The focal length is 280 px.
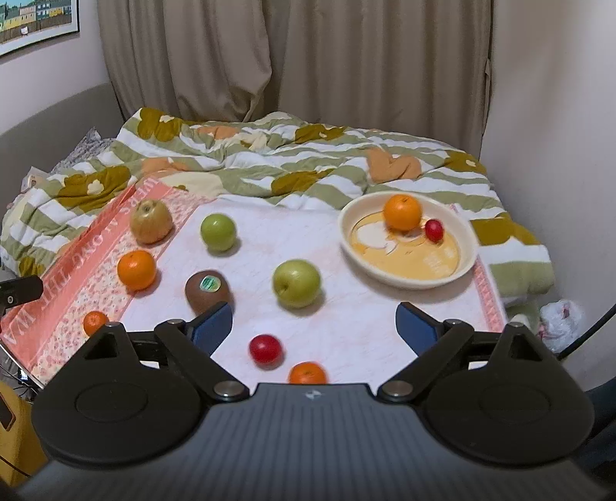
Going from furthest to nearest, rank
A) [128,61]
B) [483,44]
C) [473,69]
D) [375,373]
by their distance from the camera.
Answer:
[128,61]
[473,69]
[483,44]
[375,373]

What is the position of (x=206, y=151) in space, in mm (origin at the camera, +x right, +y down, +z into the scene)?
(-428, -348, 1074)

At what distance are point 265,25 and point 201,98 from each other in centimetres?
51.8

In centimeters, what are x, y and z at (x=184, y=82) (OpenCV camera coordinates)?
(-68.6, -83.6, 127.9)

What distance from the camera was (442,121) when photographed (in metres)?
1.37

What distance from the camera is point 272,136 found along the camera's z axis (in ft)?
3.85

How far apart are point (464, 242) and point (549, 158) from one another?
2.348 feet

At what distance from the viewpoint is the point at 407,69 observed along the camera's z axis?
120.9cm

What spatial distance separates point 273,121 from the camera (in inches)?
51.70

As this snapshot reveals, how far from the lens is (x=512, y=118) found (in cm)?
91.6

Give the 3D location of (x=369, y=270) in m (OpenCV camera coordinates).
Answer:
(0.067, 0.038, 0.329)

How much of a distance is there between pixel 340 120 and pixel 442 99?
58.0 cm

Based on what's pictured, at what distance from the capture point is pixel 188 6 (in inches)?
39.63

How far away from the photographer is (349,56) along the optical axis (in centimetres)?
122.6

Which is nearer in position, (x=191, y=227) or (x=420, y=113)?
(x=191, y=227)

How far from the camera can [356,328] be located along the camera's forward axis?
303 mm

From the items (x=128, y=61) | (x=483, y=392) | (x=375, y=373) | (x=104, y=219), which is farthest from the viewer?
(x=128, y=61)

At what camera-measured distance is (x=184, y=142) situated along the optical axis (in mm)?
1059

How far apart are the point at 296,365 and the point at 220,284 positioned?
123mm

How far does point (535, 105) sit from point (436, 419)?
117.6cm

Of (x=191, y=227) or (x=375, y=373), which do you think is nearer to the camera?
(x=375, y=373)

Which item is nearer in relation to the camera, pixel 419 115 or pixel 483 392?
pixel 483 392

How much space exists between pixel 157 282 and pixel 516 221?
1.19m
